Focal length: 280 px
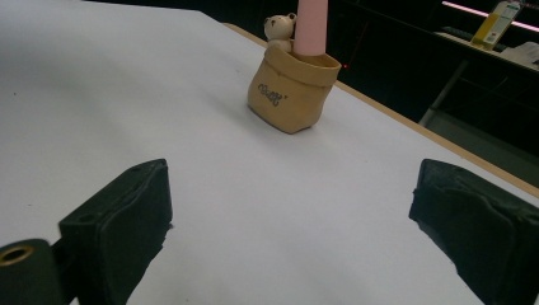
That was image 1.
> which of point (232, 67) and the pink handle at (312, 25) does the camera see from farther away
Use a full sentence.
Seen from the camera, of point (232, 67) and the pink handle at (312, 25) the further one is point (232, 67).
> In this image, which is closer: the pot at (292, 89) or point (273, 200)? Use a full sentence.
For the pot at (292, 89) versus point (273, 200), closer to the camera is point (273, 200).
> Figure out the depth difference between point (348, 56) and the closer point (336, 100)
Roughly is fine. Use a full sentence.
The distance from the camera to point (348, 56) exceeds that to point (336, 100) by 1443 millimeters.
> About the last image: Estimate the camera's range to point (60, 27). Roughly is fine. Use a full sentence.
The estimated depth of point (60, 27) from the camera is 359 millimeters.
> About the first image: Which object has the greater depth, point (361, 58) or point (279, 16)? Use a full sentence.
Ranking point (361, 58) and point (279, 16) by depth, the farther comes out as point (361, 58).
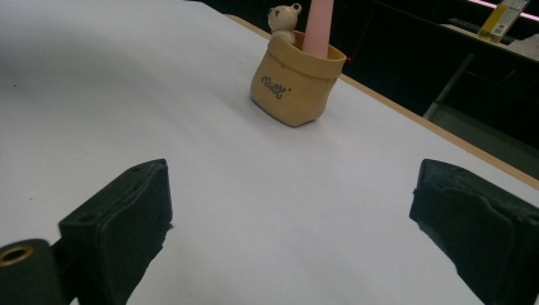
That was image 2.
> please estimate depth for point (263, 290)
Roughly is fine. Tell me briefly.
Along the camera's viewing axis, point (263, 290) is 147 millimeters out.
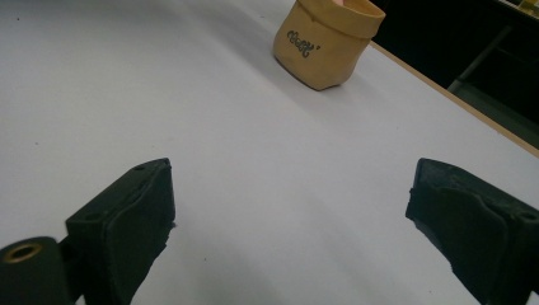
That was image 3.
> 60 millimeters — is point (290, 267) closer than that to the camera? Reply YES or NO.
NO
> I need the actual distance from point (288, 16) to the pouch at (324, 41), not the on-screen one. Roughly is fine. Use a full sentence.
The vector from point (288, 16) to the pouch at (324, 41) has a length of 48 millimeters.
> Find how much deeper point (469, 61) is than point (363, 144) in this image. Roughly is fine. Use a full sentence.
The offset in depth of point (469, 61) relative to point (363, 144) is 1123 millimeters.
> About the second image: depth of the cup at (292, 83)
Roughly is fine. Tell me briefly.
The cup at (292, 83) sits 265 millimeters from the camera.
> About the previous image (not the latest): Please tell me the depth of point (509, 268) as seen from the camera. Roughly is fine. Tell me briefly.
Looking through the camera, point (509, 268) is about 61 millimeters away.
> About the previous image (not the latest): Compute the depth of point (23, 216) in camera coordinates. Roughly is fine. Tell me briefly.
From the lens, point (23, 216) is about 144 millimeters away.
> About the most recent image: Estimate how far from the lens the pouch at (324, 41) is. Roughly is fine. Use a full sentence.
The pouch at (324, 41) appears at a camera distance of 237 millimeters.
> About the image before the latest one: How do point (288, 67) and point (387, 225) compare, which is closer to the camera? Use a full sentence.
Between point (288, 67) and point (387, 225), the one closer to the camera is point (387, 225).
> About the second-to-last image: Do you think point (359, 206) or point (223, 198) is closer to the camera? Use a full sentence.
Comparing how far point (359, 206) and point (223, 198) are from the camera, the nearer is point (223, 198).
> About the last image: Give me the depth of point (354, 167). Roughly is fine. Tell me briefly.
The z-distance from the camera to point (354, 167) is 206 millimeters.
